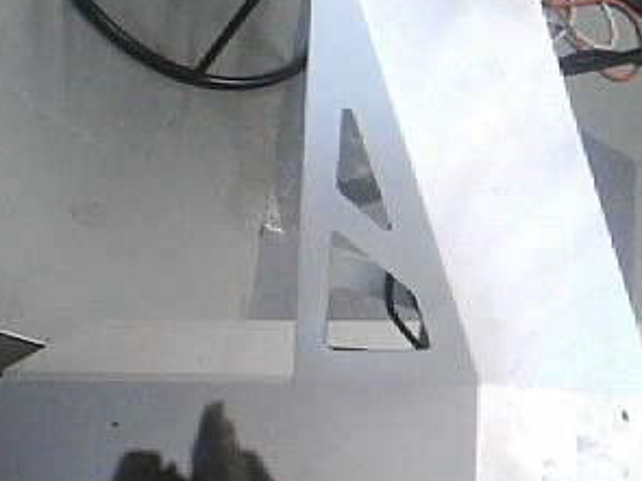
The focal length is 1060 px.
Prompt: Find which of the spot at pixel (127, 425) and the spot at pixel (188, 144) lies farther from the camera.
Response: Probably the spot at pixel (188, 144).

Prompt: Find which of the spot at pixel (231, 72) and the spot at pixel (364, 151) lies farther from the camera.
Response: Probably the spot at pixel (231, 72).

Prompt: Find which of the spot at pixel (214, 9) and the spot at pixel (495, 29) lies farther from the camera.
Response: Probably the spot at pixel (214, 9).

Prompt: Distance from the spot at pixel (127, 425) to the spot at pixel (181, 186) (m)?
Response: Around 0.64 metres, point to point.

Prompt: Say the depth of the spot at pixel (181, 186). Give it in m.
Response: About 1.28 metres from the camera.

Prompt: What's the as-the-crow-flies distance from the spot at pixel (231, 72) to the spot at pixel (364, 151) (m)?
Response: About 0.92 metres.

